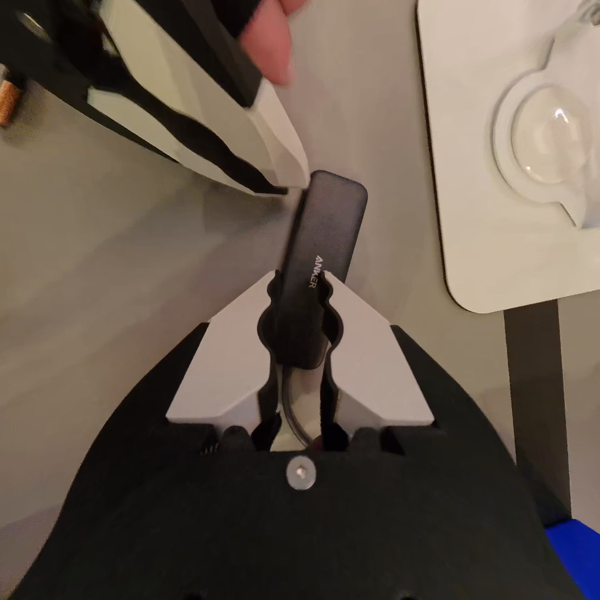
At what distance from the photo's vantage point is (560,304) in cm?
19.4

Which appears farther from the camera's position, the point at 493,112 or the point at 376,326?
the point at 493,112

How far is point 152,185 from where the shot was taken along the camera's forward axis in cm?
14.7

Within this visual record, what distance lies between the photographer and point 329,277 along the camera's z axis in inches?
4.94

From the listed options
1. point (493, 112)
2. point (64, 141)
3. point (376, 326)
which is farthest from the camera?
point (493, 112)

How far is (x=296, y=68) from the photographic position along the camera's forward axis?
0.154m

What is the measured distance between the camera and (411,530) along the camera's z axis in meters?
0.043

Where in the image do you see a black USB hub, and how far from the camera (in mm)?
(331, 221), 154 mm

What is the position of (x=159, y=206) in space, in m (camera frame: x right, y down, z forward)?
(-0.083, -0.055, 0.149)

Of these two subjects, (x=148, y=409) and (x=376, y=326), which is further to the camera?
(x=376, y=326)

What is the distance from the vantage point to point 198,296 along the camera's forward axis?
0.156 metres

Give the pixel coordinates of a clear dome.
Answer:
(550,137)

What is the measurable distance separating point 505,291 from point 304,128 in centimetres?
17.9

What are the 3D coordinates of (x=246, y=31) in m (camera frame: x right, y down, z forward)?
(-0.018, -0.093, 0.087)

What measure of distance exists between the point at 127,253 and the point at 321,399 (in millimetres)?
152

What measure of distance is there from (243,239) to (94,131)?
0.325 ft

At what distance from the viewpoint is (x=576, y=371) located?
0.200 meters

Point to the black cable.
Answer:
[292, 418]

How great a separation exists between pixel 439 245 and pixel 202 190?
0.527 feet

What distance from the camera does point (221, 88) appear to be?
0.262ft

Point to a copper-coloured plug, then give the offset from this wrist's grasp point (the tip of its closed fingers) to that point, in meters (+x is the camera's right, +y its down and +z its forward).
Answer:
(8, 100), offset (-0.150, -0.087, -0.024)
